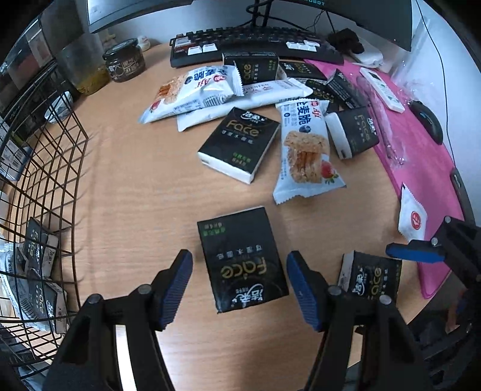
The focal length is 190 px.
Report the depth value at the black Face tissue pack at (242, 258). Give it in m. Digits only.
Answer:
0.109
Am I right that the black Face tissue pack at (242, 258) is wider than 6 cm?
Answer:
no
